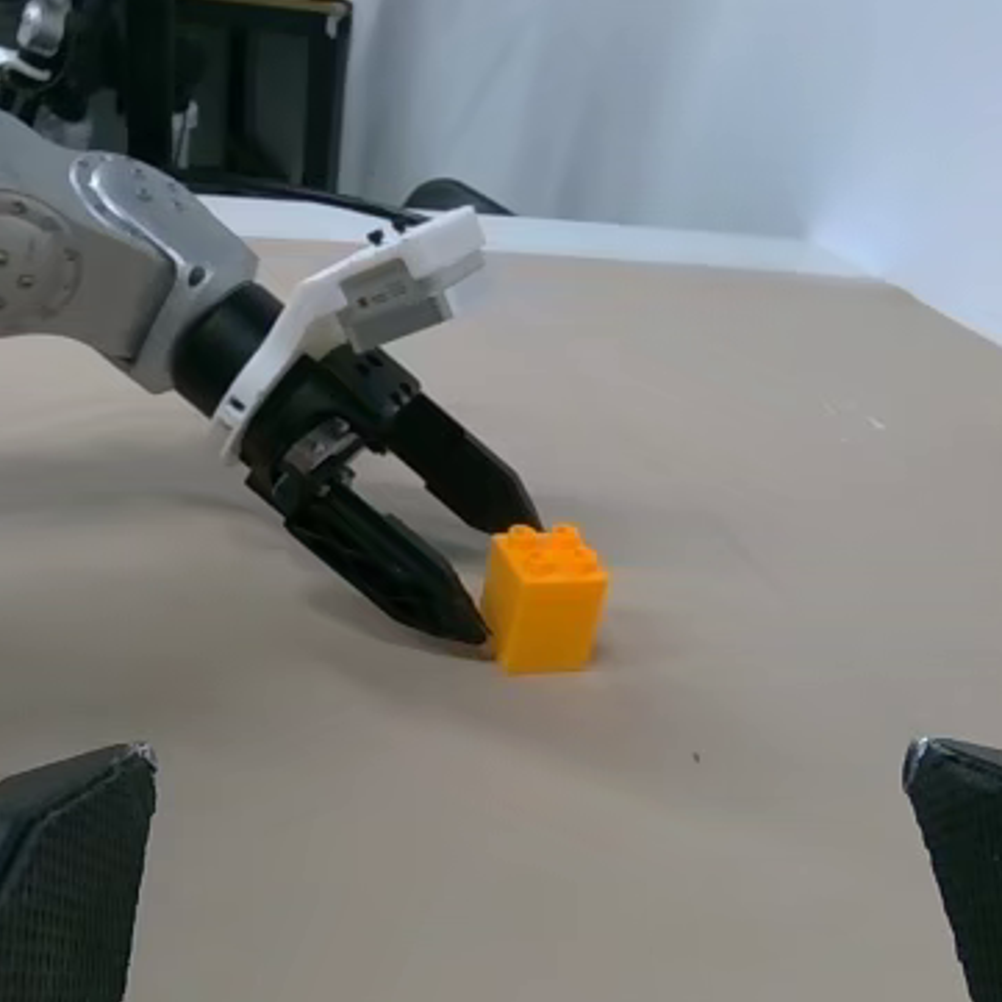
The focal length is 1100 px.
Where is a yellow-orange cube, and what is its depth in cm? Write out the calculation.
Pixel: (542, 575)
Edges: (545, 531), (545, 670)
Span in the image = 670 - 531 = 139 px
Real span: about 4.6 cm
Depth = focal length * real span / span in the image = 1100 * 4.6 / 139 = 36.4 cm
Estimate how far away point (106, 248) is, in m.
0.33
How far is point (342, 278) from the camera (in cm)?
33.1
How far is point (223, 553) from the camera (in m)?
0.39
